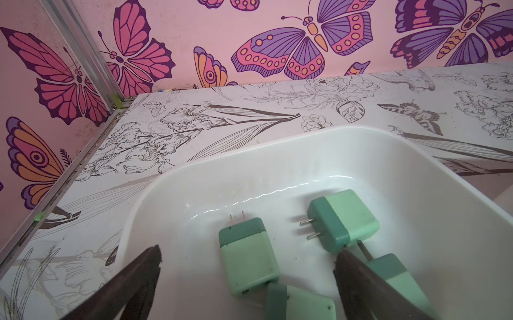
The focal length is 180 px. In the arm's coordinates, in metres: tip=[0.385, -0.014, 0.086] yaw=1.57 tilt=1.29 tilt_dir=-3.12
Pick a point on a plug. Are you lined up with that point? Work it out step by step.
Plug: pixel (342, 220)
Spot straight below the gripper: (253, 287)
Error right in the image ≈ 0.079 m
Error up in the image ≈ 0.044 m
Image right, in the arm's axes = (cos(yaw), sin(yaw)) = (cos(1.57), sin(1.57)) = (0.001, 1.000)
Image up, in the arm's axes = (-sin(yaw), cos(yaw)) = (-1.000, 0.001)
Move = error right · image right + error up · image up = 0.079 · (0.001, 1.000) + 0.044 · (-1.000, 0.001) = (-0.044, 0.079) m
New position = tip + move = (0.385, -0.014) + (-0.044, 0.079) = (0.341, 0.065) m
Distance to move = √((-0.044)² + 0.079²) = 0.090 m
Lined up (within 0.02 m)? 0.090 ≥ 0.02, so no
